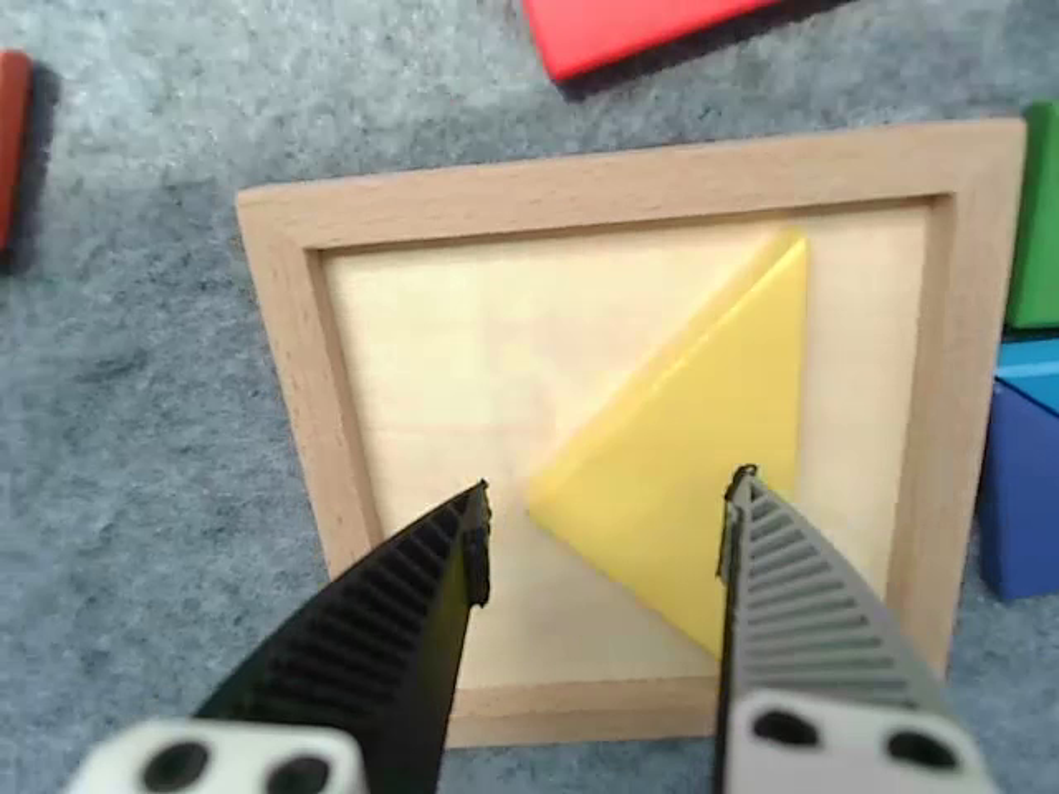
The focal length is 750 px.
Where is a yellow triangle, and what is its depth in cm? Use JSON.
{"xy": [695, 449], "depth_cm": 13.2}
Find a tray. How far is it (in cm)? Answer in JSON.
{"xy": [283, 366], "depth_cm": 13.1}
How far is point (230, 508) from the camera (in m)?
0.150
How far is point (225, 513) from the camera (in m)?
0.151
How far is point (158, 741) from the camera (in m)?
0.072
